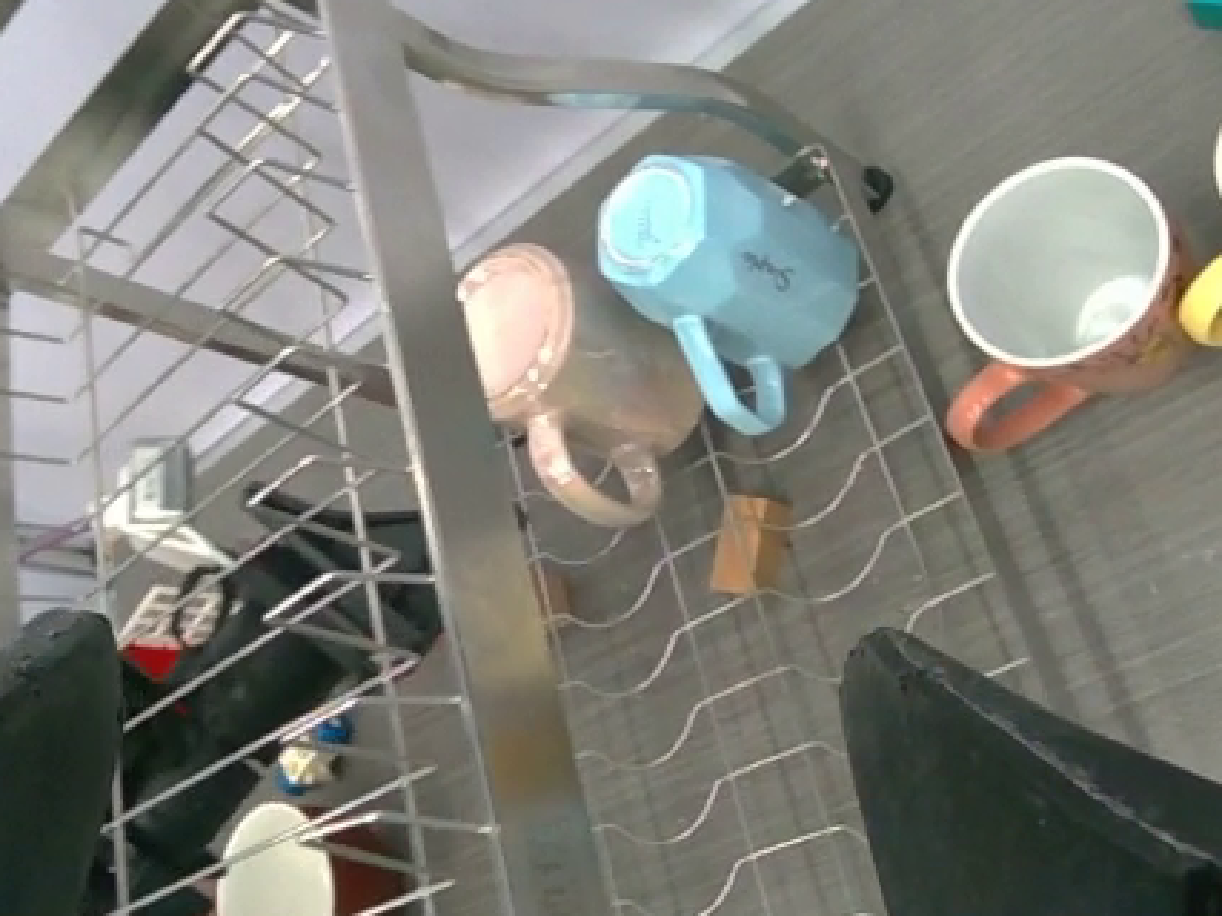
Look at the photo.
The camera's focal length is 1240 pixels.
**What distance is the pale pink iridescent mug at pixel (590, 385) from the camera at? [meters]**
roughly 0.572 m

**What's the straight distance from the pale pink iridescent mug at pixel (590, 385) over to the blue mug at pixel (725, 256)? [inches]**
roughly 3.5 in

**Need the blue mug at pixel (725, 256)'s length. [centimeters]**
roughly 12.3 cm

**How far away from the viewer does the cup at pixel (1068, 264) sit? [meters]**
roughly 0.522 m

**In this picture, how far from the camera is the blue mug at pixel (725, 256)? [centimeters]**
roughly 52.4 cm

